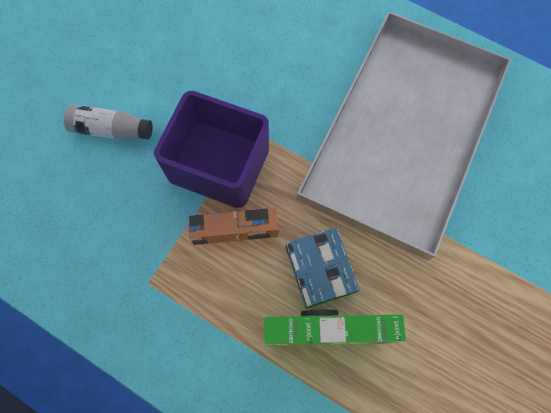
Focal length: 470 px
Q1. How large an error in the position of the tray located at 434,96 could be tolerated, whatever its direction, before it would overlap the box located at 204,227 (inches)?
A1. About 1.6 in.

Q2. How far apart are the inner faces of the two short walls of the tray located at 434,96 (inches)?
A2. About 14.1 in.

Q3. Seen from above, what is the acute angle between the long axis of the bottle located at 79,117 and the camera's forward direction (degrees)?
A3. About 82°.

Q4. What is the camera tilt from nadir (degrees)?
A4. About 18°.

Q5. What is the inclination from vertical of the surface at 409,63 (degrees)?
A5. About 90°.

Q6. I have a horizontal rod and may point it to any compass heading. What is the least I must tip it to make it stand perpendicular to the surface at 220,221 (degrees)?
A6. About 90°.

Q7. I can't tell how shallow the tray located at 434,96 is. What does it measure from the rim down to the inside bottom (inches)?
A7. About 1.1 in.

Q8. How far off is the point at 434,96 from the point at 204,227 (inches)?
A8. About 17.1 in.

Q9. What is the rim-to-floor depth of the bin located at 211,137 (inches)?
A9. About 3.2 in.

